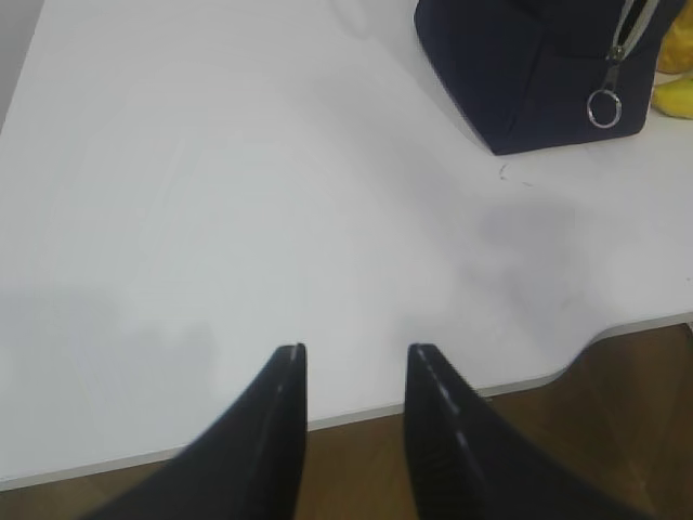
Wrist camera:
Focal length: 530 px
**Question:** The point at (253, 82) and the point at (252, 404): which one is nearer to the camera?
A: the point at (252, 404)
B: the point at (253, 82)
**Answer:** A

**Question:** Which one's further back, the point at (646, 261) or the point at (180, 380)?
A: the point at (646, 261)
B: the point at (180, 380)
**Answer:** A

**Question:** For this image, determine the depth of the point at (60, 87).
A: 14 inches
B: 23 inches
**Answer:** B

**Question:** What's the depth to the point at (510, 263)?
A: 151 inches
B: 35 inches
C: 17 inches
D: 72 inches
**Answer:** C

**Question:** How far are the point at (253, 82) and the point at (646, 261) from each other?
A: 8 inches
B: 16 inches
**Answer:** B

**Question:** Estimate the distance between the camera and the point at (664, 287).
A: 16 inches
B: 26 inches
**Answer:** A

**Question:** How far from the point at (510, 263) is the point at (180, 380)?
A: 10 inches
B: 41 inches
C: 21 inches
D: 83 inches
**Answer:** A

